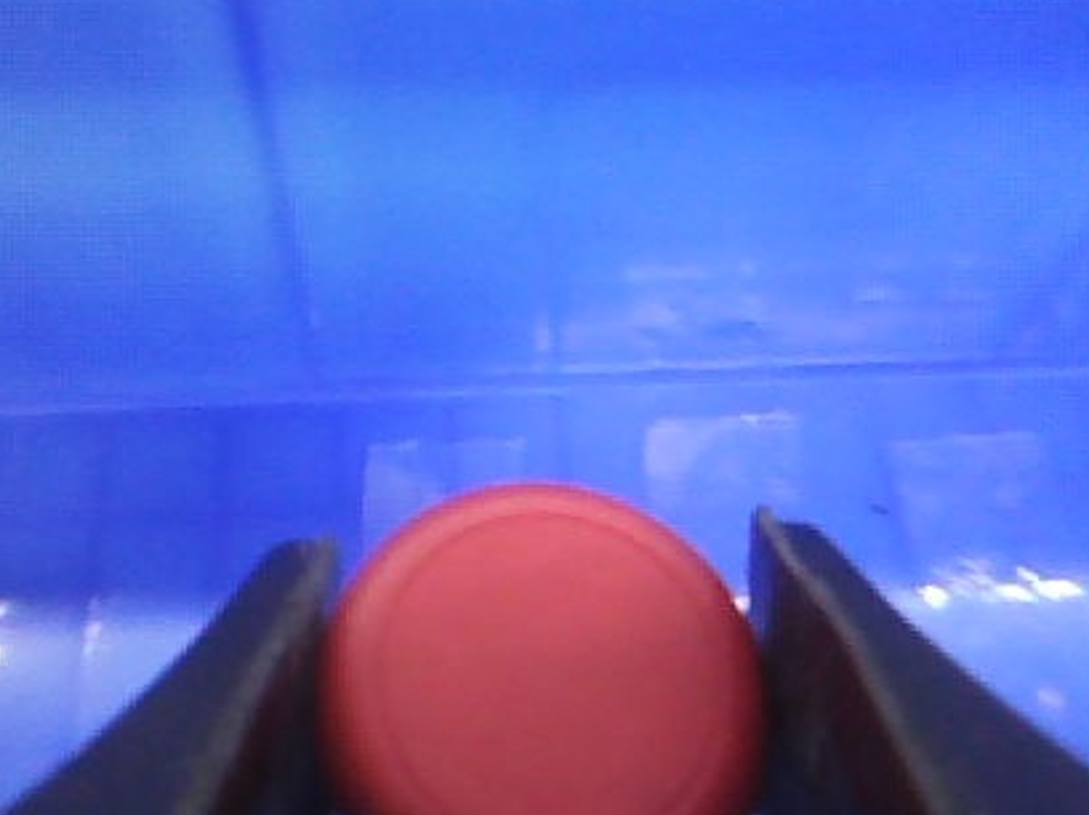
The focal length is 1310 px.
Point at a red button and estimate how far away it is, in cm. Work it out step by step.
Pixel: (541, 688)
Endpoints: (323, 711), (762, 711)
Size in pixels = 762 − 323 = 439 px
Real size ≈ 3.4 cm
Depth = focal length × real size / size in pixels = 1310 × 3.4 / 439 = 10.1 cm
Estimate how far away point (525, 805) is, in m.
0.10
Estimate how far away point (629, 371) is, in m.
0.26
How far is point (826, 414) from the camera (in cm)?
26.8
